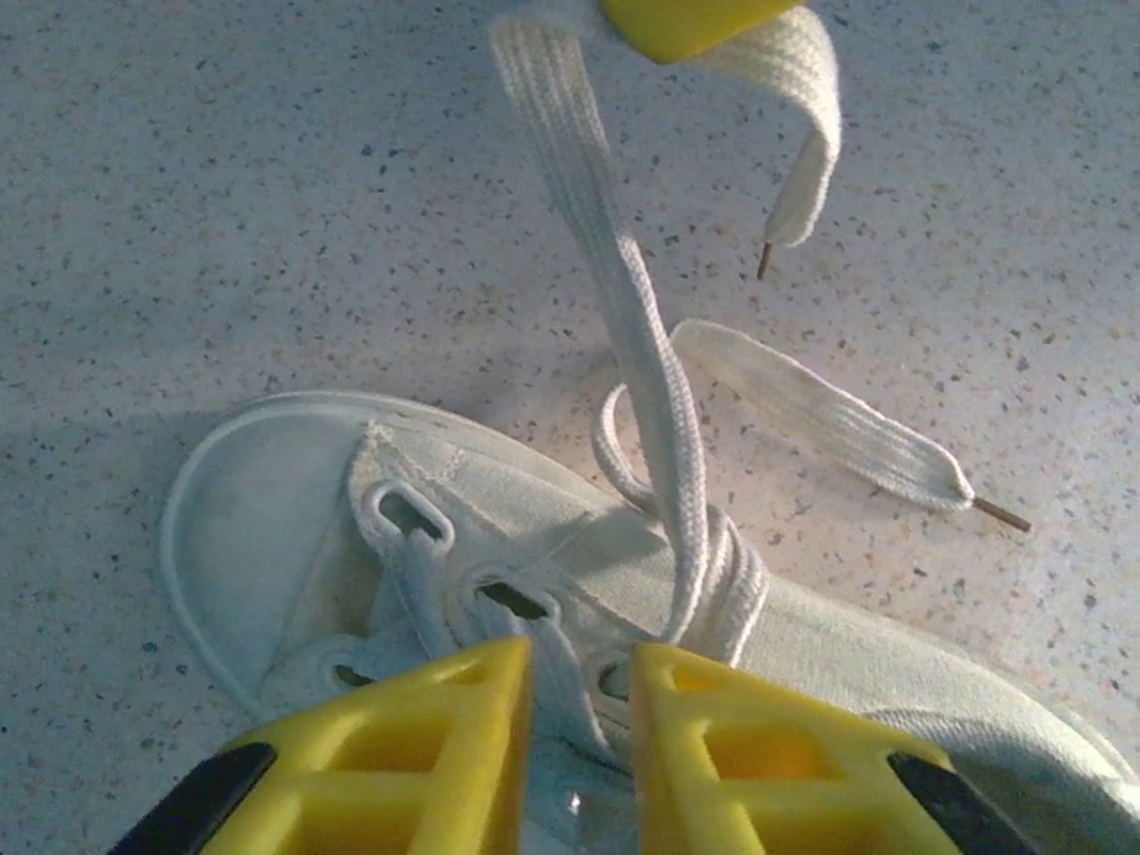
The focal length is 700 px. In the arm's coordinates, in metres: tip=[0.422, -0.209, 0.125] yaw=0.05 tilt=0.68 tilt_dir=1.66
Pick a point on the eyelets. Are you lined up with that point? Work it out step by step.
Eyelets: at (517, 597)
Going straight down, the gripper lands at: (589, 645)
Offset right in the picture ≈ -0.017 m
Offset up in the picture ≈ 0.009 m
Picture right, in the arm's axes = (cos(yaw), sin(yaw)) = (cos(0.05), sin(0.05)) = (0.999, 0.050)
Picture up, in the arm's axes = (-sin(yaw), cos(yaw)) = (-0.050, 0.999)
Move = offset right · picture right + offset up · picture up = -0.017 · (0.999, 0.050) + 0.009 · (-0.050, 0.999) = (-0.017, 0.008) m
Target = tip + move = (0.422, -0.209) + (-0.017, 0.008) = (0.405, -0.201) m
Distance to move = √((-0.017)² + 0.008²) = 0.019 m
Lined up (within 0.02 m)? 0.019 < 0.02, so yes
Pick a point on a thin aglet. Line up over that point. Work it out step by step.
Thin aglet: at (1003, 517)
Going straight down, the gripper lands at: (589, 645)
Offset right in the picture ≈ 0.120 m
Offset up in the picture ≈ 0.030 m
Picture right, in the arm's axes = (cos(yaw), sin(yaw)) = (cos(0.05), sin(0.05)) = (0.999, 0.050)
Picture up, in the arm's axes = (-sin(yaw), cos(yaw)) = (-0.050, 0.999)
Move = offset right · picture right + offset up · picture up = 0.120 · (0.999, 0.050) + 0.030 · (-0.050, 0.999) = (0.118, 0.036) m
Target = tip + move = (0.422, -0.209) + (0.118, 0.036) = (0.540, -0.173) m
Distance to move = √(0.118² + 0.036²) = 0.123 m
Lined up already (within 0.02 m)? 0.123 ≥ 0.02, so no
